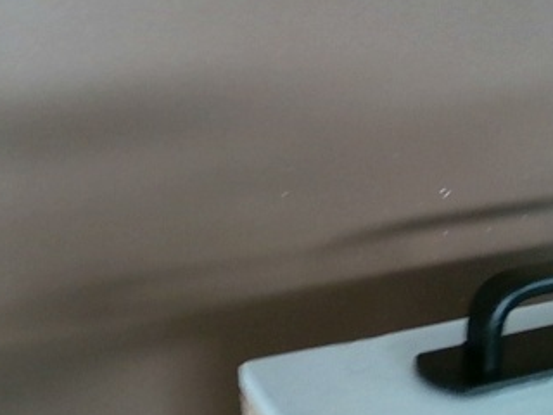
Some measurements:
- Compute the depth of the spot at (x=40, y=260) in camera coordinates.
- 32.3 cm.
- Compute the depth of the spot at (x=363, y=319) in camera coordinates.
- 40.8 cm.
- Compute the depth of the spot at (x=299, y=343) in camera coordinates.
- 39.4 cm.
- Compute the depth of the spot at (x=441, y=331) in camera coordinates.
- 27.0 cm.
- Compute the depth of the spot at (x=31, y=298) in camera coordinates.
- 32.6 cm.
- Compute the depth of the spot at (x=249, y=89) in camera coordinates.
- 34.1 cm.
